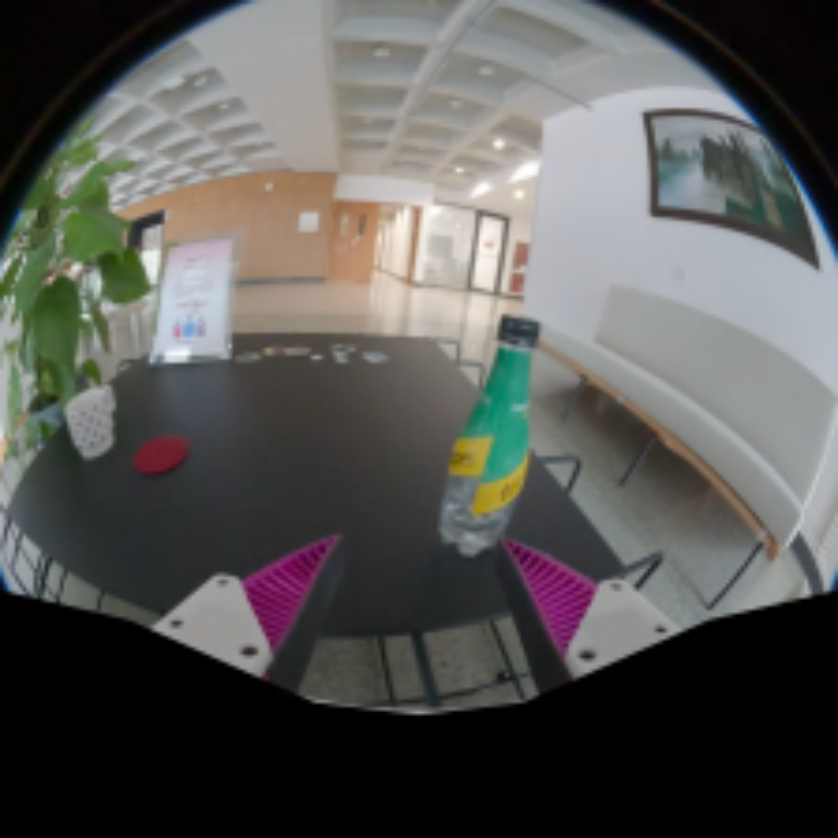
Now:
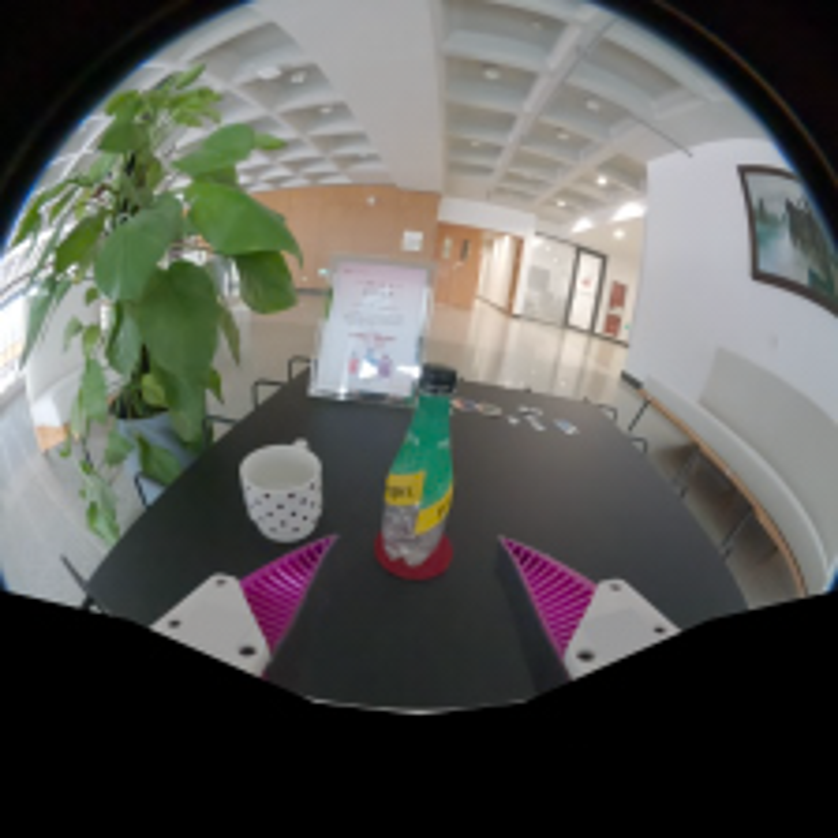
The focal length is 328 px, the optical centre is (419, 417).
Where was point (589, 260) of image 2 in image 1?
[491, 223]
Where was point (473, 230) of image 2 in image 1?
[370, 204]
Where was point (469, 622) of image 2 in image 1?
[169, 503]
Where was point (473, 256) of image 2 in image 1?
[371, 230]
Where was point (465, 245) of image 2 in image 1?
[363, 219]
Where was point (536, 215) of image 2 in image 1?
[434, 184]
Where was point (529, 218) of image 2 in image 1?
[426, 188]
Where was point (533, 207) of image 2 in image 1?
[430, 177]
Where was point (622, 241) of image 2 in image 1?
[523, 200]
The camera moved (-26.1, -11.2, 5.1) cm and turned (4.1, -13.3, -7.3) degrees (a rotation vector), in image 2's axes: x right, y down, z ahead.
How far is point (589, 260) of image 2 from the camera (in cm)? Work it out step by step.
In image 1: (491, 223)
Lens distortion: too large to triangulate
Estimated depth ≈ 614.1 cm
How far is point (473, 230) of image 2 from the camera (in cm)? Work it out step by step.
In image 1: (370, 204)
Lens distortion: too large to triangulate
Estimated depth ≈ 642.0 cm
